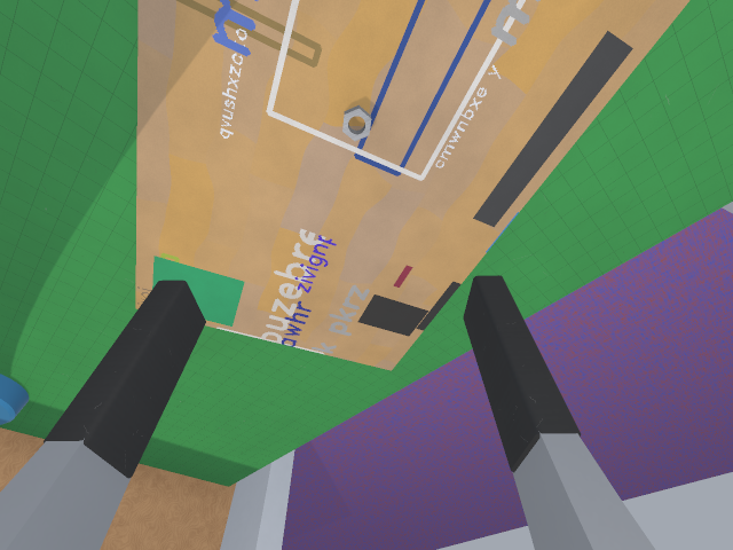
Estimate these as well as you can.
[request] Compare the depth of the spot at pixel <313, 325> and the spot at pixel <316, 181>; which is closer to the camera?
A: the spot at pixel <313, 325>
B: the spot at pixel <316, 181>
[reply] B: the spot at pixel <316, 181>
[request] From the camera's point of view, is the spot at pixel <213, 416> or the spot at pixel <217, 17> farther away?
A: the spot at pixel <217, 17>
B: the spot at pixel <213, 416>
[reply] B: the spot at pixel <213, 416>
[request] Distance, the spot at pixel <37, 224> to the nut at <361, 132>?
A: 246 millimeters
B: 113 millimeters
[reply] A: 246 millimeters
[request] Give me the range from the camera to the nut at <361, 132>.
A: 198 millimeters
B: 120 millimeters
[reply] A: 198 millimeters
